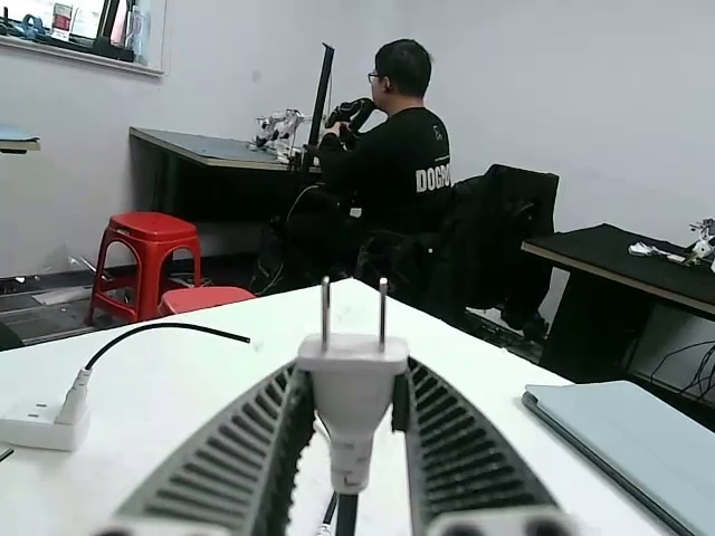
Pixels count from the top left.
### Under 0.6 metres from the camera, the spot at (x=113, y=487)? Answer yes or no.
Yes.

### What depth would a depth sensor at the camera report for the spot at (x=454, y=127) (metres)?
2.32 metres.

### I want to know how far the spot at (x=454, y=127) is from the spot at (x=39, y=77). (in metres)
1.65 metres.

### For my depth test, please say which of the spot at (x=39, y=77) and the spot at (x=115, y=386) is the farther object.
The spot at (x=39, y=77).

